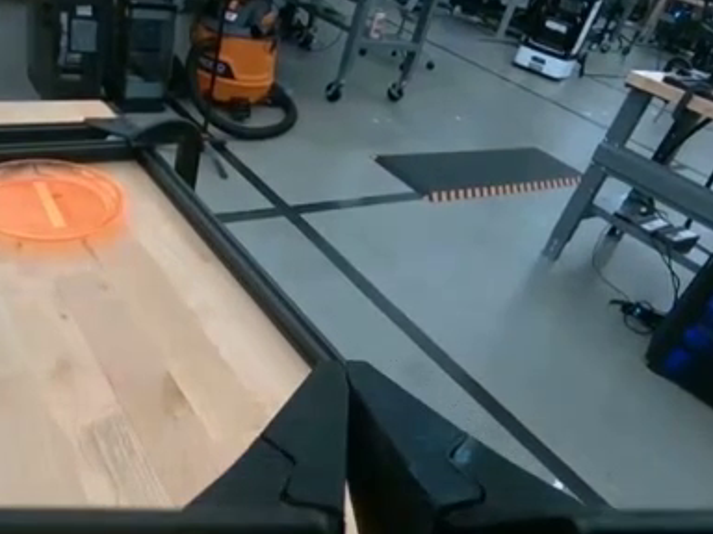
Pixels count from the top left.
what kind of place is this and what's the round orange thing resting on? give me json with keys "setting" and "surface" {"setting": "workshop or lab", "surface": "light wooden tabletop"}
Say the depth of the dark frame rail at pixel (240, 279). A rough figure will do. 0.5 metres
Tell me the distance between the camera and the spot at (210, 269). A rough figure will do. 0.5 metres
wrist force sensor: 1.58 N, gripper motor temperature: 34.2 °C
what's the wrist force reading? 1.58 N
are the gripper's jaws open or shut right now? they look closed
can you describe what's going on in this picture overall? it's a view over the edge of a light wooden tabletop with a dark frame, with a round orange see-through item on the left. beyond it is a grey floor with dark lines, a dark mat with a striped edge, and an orange and black machine with a hose. there are also workbenches and other equipment around the room.
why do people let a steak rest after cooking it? resting helps the meat hold on to its juices so less runs out when you cut it.
